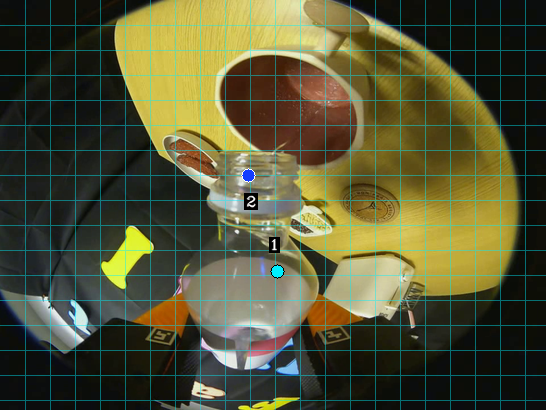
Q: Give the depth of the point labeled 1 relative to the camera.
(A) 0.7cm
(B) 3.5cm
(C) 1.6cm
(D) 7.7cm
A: D
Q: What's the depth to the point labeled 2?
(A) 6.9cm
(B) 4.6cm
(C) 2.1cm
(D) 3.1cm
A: A
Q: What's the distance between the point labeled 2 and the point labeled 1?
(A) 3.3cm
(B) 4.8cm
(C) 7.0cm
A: B
